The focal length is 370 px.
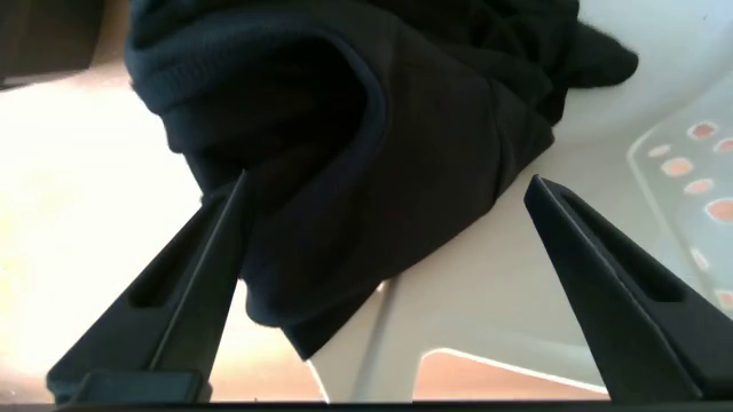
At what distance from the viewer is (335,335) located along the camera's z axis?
0.556ft

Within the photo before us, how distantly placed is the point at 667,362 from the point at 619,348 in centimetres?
1.8

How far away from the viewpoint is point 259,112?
0.466 feet

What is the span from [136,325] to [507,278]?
0.189m

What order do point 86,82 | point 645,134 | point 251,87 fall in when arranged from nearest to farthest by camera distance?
1. point 251,87
2. point 645,134
3. point 86,82

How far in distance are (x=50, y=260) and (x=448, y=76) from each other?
700mm

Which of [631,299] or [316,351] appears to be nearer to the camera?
[631,299]

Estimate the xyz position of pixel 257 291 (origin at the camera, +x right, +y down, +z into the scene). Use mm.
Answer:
(-43, 34, 148)

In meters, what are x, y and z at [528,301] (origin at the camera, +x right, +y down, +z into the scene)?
(0.091, 0.053, 0.206)

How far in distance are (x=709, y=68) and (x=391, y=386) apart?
1.225 ft

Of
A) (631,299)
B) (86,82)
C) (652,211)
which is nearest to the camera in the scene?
(631,299)

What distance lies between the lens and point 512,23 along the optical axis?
0.314 metres

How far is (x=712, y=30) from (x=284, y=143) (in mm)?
378

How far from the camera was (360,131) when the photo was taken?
0.154 meters

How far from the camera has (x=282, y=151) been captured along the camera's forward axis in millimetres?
152

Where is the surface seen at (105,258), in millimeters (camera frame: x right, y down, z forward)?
(-399, 78, 564)

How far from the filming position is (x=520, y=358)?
0.640 ft

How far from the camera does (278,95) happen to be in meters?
0.145

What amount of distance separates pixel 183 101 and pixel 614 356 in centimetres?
15.8

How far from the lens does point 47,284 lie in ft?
2.000

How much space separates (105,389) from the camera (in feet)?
0.243

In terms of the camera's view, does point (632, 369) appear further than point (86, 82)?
No

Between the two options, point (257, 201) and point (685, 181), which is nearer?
point (257, 201)
